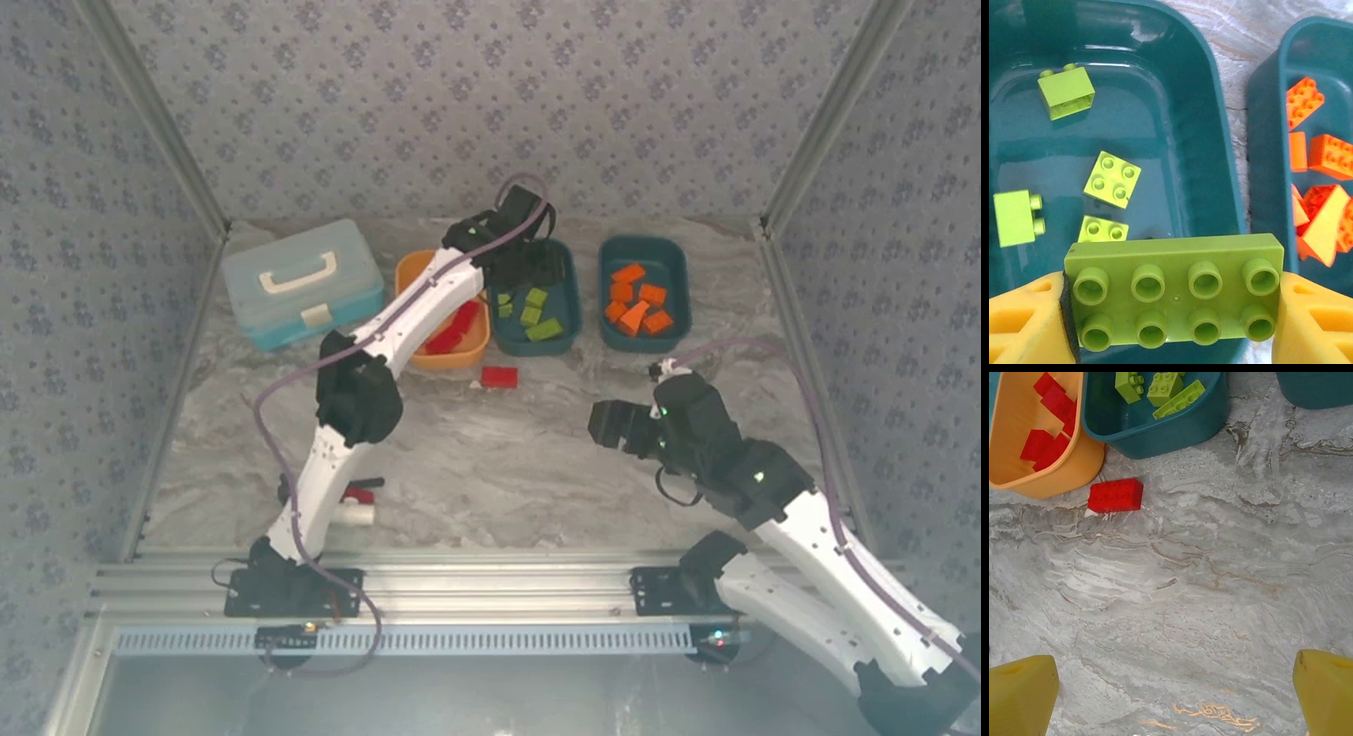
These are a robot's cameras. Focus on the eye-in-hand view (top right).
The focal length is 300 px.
[request] Could you tell me how far apart the spot at (1178, 244) and the long lime green brick at (1175, 291) really are? Reply in plain English.
[reply] The actual distance between the spot at (1178, 244) and the long lime green brick at (1175, 291) is close to 13mm.
[request] Could you tell me how far apart the spot at (1207, 91) and the teal tub at (1149, 106) really are? Reply in plain English.
[reply] The actual distance between the spot at (1207, 91) and the teal tub at (1149, 106) is close to 59mm.
[request] Could you tell me how far apart the spot at (1188, 133) and the spot at (1171, 329) really are? Reply in plain English.
[reply] The actual distance between the spot at (1188, 133) and the spot at (1171, 329) is close to 162mm.
[request] Could you tell me how far apart the spot at (1306, 134) and the spot at (989, 244) really are? Reply in plain English.
[reply] The actual distance between the spot at (1306, 134) and the spot at (989, 244) is close to 289mm.
